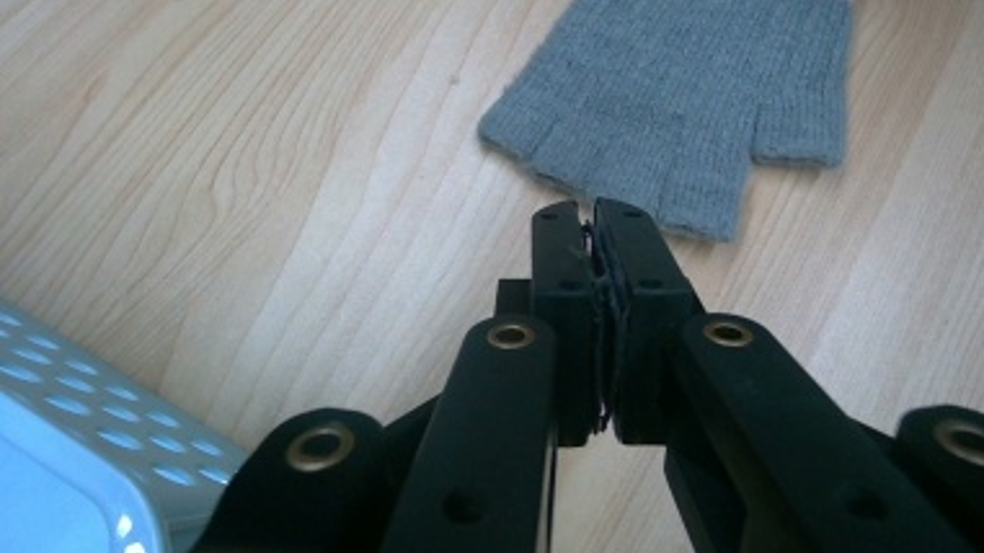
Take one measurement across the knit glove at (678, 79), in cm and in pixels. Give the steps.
Physical span ≈ 11.3 cm
Opposite edges: (529, 60), (841, 100)
Apparent span = √((841 - 529)² + (100 - 60)²) = 315 px
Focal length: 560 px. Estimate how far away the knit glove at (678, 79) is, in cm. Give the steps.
Depth = focal length × physical span / apparent span = 560 × 11.3 / 315 = 20.1 cm
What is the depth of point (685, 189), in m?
0.19
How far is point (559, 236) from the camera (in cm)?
10.5
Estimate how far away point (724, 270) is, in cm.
17.9
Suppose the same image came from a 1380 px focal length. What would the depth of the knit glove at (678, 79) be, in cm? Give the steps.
Depth = focal length × physical span / apparent span = 1380 × 11.3 / 315 = 49.5 cm
